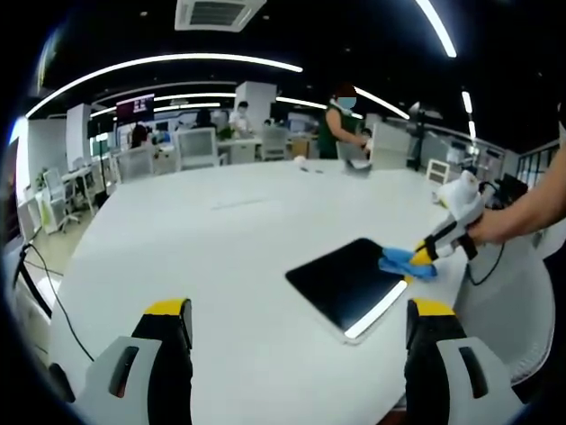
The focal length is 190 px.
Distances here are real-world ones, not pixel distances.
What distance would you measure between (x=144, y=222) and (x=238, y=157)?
2.614m

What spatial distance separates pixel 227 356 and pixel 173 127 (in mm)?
5544

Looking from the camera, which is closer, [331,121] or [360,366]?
[360,366]

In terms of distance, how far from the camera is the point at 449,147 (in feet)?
12.038

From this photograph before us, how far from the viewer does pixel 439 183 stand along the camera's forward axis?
111.5 centimetres

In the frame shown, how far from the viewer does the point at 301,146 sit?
162.48 inches

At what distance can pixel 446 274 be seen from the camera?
28.2cm

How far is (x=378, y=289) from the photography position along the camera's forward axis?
0.265 m

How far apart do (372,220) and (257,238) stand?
1.084 feet

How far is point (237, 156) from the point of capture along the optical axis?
2857 millimetres

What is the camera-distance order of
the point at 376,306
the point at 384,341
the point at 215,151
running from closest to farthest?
the point at 384,341 < the point at 376,306 < the point at 215,151

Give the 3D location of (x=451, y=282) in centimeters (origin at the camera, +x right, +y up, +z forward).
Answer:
(34.6, -14.4, 25.9)

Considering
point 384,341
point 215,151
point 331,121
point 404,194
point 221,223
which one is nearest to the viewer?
point 384,341

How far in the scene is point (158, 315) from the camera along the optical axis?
74 mm

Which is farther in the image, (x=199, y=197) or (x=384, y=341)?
(x=199, y=197)

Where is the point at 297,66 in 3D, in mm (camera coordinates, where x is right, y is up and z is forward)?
(272, 3351, 3426)

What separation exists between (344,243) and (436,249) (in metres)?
0.200

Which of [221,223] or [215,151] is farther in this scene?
[215,151]

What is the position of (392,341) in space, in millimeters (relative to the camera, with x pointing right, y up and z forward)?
(142, -171, 178)

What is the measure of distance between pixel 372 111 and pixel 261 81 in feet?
11.657

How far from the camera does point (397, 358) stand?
152 millimetres

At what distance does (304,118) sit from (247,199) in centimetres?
559.9

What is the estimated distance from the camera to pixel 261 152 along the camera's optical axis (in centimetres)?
307.1
